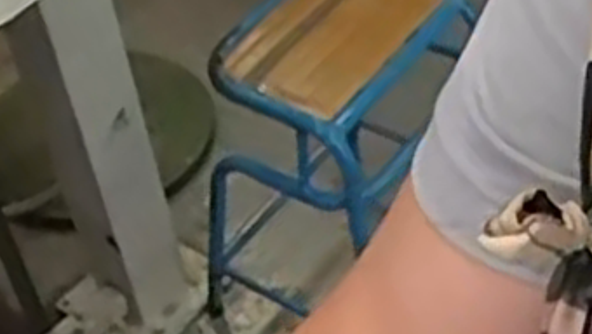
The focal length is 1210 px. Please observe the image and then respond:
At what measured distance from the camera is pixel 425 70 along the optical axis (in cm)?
145.3

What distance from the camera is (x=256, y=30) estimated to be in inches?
56.63

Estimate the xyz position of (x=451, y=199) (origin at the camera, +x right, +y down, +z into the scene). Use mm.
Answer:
(44, 9, 337)

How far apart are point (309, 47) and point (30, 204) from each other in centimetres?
58.4

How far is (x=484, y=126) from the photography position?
0.33 m

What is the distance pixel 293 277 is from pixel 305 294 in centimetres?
3.1

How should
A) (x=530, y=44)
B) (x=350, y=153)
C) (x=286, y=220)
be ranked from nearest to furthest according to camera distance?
(x=530, y=44)
(x=350, y=153)
(x=286, y=220)

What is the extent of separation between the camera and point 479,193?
330mm

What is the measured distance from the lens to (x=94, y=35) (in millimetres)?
1405

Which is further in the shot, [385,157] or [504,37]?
[385,157]

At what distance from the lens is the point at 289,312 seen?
5.747 feet

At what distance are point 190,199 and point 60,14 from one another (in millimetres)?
599

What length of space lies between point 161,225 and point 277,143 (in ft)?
0.74

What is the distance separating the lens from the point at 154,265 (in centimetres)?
169.5

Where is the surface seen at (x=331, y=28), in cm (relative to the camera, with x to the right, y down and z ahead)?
(4.3, -16.8, 146.3)

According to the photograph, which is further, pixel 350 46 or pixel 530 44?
pixel 350 46

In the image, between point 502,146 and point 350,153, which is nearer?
point 502,146

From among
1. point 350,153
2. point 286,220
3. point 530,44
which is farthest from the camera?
point 286,220

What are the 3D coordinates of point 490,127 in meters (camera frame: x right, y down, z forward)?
(0.054, -0.011, 0.333)

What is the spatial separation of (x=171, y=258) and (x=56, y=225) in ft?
0.69

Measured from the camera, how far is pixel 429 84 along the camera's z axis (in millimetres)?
1471

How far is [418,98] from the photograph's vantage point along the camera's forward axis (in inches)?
57.10

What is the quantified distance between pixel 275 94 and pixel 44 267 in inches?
24.02
